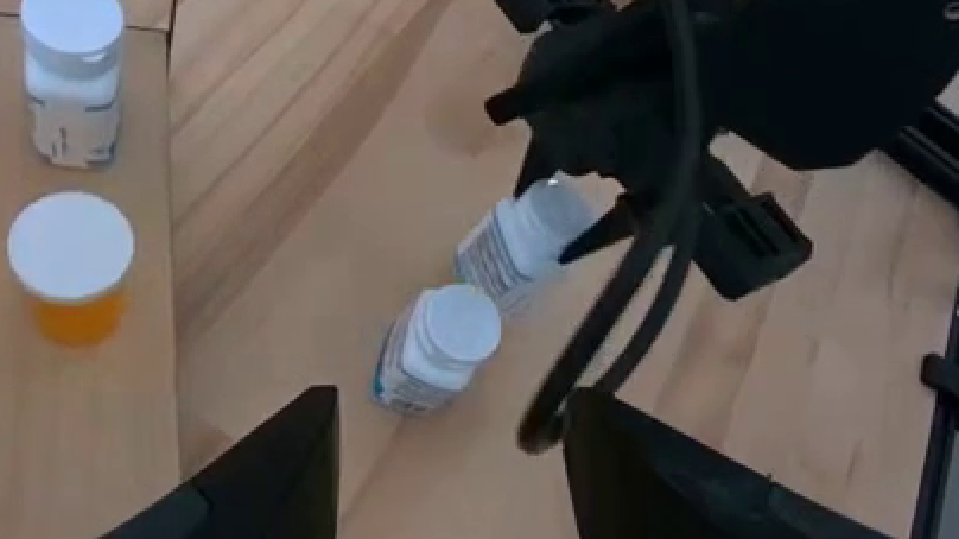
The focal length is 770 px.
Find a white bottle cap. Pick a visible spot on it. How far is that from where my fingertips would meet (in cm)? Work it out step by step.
Where the fingertips would meet: pixel (463, 429), depth ≈ 11.0 cm
White bottle cap: pixel (72, 231), depth ≈ 29.2 cm
Ahead = object depth − fingertip depth = 29.2 − 11.0 = 18.2 cm
Right of the fingertips ≈ -13.2 cm
Down from the fingertips ≈ -4.3 cm
Total distance = √(ahead² + right² + down²) = √(18.2² + (-13.2)² + (-4.3)²) = 22.9 cm
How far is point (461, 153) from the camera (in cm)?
50.8
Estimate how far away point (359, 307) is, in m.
0.44
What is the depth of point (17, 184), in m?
0.36
